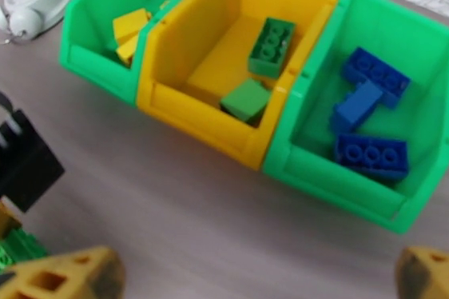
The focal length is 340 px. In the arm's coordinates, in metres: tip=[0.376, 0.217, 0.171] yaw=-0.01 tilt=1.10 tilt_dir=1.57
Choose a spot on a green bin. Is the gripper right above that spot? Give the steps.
Green bin: at (418, 45)
Going straight down, the gripper lands at: (270, 296)
Offset right in the picture ≈ 0.143 m
Offset up in the picture ≈ 0.203 m
Picture right, in the arm's axes = (cos(yaw), sin(yaw)) = (cos(-0.01), sin(-0.01)) = (1.000, -0.010)
Picture up, in the arm's axes = (-sin(yaw), cos(yaw)) = (0.010, 1.000)
Move = offset right * picture right + offset up * picture up = 0.143 * (1.000, -0.010) + 0.203 * (0.010, 1.000) = (0.145, 0.202) m
New position = tip + move = (0.376, 0.217) + (0.145, 0.202) = (0.521, 0.419) m
Distance to move = sqrt(0.145^2 + 0.202^2) = 0.249 m
Lined up (within 0.02 m)? 0.249 >= 0.02, so no
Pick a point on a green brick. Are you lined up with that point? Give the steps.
Green brick: at (267, 57)
Going straight down, the gripper lands at: (270, 296)
Offset right in the picture ≈ -0.001 m
Offset up in the picture ≈ 0.205 m
Picture right, in the arm's axes = (cos(yaw), sin(yaw)) = (cos(-0.01), sin(-0.01)) = (1.000, -0.010)
Picture up, in the arm's axes = (-sin(yaw), cos(yaw)) = (0.010, 1.000)
Move = offset right * picture right + offset up * picture up = -0.001 * (1.000, -0.010) + 0.205 * (0.010, 1.000) = (0.001, 0.205) m
New position = tip + move = (0.376, 0.217) + (0.001, 0.205) = (0.377, 0.422) m
Distance to move = sqrt(0.001^2 + 0.205^2) = 0.205 m
Lined up (within 0.02 m)? 0.205 >= 0.02, so no
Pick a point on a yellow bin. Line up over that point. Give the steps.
Yellow bin: at (198, 49)
Going straight down, the gripper lands at: (270, 296)
Offset right in the picture ≈ -0.068 m
Offset up in the picture ≈ 0.218 m
Picture right, in the arm's axes = (cos(yaw), sin(yaw)) = (cos(-0.01), sin(-0.01)) = (1.000, -0.010)
Picture up, in the arm's axes = (-sin(yaw), cos(yaw)) = (0.010, 1.000)
Move = offset right * picture right + offset up * picture up = -0.068 * (1.000, -0.010) + 0.218 * (0.010, 1.000) = (-0.066, 0.219) m
New position = tip + move = (0.376, 0.217) + (-0.066, 0.219) = (0.310, 0.436) m
Distance to move = sqrt((-0.066)^2 + 0.219^2) = 0.229 m
Already lined up (within 0.02 m)? 0.229 >= 0.02, so no
